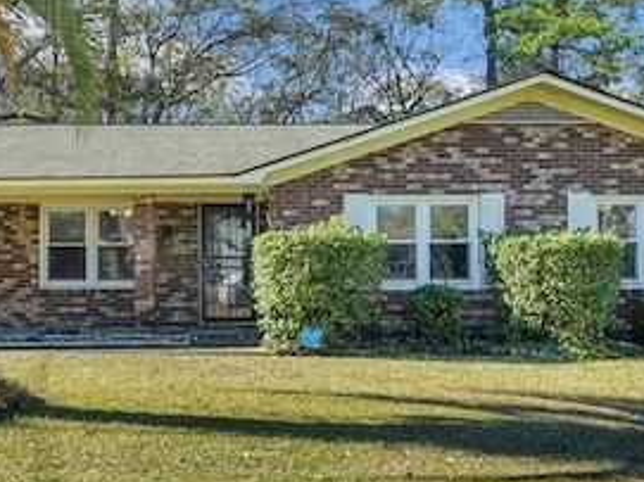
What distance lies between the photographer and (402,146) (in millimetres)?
14695

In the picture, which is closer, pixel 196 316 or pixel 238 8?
pixel 196 316

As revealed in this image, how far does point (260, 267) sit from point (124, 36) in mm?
16464

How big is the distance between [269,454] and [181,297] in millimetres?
9524

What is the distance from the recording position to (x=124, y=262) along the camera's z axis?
53.4ft

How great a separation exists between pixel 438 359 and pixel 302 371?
223 cm

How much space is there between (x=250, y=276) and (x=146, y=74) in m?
14.6

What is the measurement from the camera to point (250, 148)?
16.9 meters

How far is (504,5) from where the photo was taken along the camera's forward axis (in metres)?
32.6

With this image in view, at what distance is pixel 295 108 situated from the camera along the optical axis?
99.3 ft

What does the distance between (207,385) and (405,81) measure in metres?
23.5

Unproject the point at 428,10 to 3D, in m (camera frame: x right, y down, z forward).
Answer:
(3.56, -7.77, 32.12)

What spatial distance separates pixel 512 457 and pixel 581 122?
354 inches

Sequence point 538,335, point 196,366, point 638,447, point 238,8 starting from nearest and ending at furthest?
point 638,447
point 196,366
point 538,335
point 238,8

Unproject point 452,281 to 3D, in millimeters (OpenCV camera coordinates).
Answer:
(2008, 631, 14740)

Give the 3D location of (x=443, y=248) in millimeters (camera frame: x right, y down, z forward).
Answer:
(1864, 115, 14762)

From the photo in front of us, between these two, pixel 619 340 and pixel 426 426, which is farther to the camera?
pixel 619 340

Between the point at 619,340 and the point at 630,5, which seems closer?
the point at 619,340

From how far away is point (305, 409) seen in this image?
8.77 m

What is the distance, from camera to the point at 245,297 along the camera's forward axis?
1643 cm

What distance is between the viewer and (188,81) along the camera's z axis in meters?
28.8

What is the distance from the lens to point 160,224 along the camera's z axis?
1620 centimetres

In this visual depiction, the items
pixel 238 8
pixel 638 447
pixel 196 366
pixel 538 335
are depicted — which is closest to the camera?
pixel 638 447
